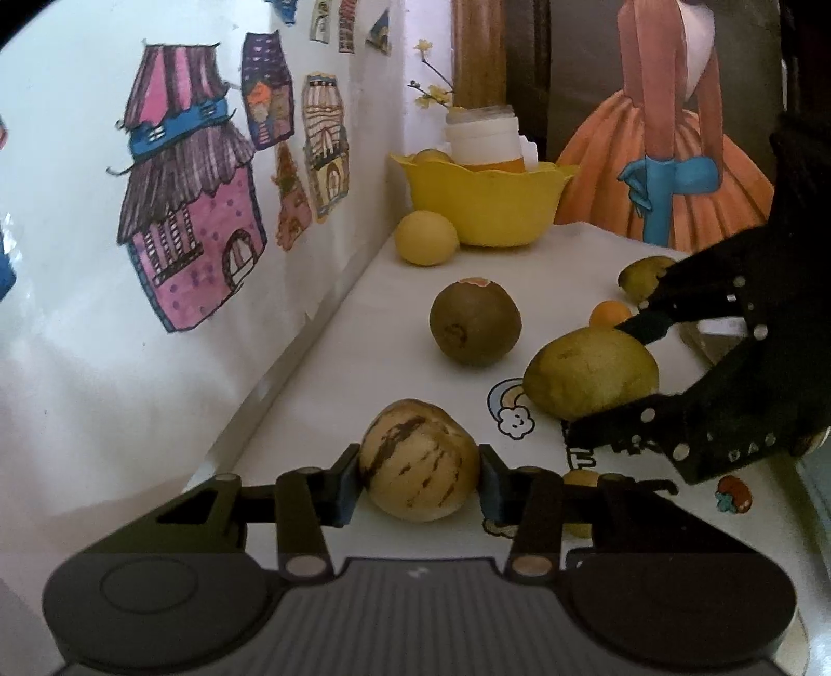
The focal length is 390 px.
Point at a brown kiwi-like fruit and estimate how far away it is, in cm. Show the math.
Pixel: (474, 317)
Edge pixels: (451, 284), (498, 360)
Apparent size = sqrt((498 - 451)^2 + (360 - 284)^2) = 89 px
Actual size: about 5.3 cm
Distance = focal length * actual size / apparent size = 390 * 5.3 / 89 = 23.2 cm
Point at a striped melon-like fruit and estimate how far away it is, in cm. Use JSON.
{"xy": [416, 460], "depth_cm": 12.7}
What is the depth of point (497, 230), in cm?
38.6
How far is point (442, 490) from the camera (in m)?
0.127
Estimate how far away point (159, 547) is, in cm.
5.5
